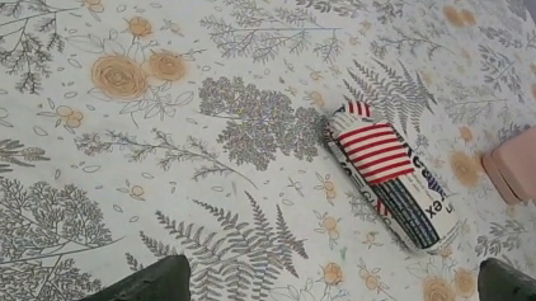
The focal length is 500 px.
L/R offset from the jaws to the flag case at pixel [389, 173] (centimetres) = right 4.6
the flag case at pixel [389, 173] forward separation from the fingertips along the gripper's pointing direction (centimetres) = 21.9
